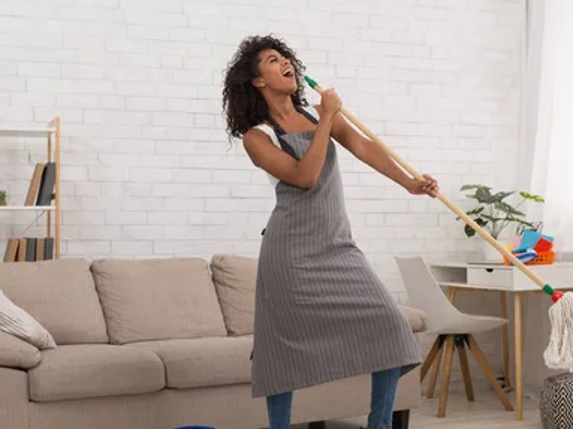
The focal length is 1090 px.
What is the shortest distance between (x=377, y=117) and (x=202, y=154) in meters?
1.01

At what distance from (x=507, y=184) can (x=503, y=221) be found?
0.87 feet

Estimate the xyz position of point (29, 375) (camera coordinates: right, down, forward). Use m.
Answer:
(-0.88, 0.56, 3.76)

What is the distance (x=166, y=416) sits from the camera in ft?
13.2

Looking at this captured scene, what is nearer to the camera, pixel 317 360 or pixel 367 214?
pixel 317 360

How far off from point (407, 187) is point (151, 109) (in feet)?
6.37

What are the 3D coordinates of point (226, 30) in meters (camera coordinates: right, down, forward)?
(-0.30, -0.92, 5.49)

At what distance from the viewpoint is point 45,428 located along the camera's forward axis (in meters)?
3.77

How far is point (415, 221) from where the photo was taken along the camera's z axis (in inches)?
232

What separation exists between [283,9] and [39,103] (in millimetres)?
1347

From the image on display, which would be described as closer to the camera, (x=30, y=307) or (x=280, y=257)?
(x=280, y=257)

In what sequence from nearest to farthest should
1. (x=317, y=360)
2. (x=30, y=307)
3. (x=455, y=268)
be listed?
1. (x=317, y=360)
2. (x=30, y=307)
3. (x=455, y=268)

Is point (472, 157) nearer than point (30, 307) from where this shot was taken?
No

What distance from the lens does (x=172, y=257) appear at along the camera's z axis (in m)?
5.19

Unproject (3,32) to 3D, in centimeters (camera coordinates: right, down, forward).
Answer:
(-130, -84, 509)

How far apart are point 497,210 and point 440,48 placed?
95 cm

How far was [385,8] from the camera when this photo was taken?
586 cm

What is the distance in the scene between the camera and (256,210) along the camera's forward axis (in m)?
5.52

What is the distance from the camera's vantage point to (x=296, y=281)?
3.59 m

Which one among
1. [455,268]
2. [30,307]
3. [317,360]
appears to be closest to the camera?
[317,360]

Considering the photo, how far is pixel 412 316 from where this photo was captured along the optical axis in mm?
4659

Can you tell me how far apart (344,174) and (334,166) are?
2.06m

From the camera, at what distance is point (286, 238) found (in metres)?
3.61
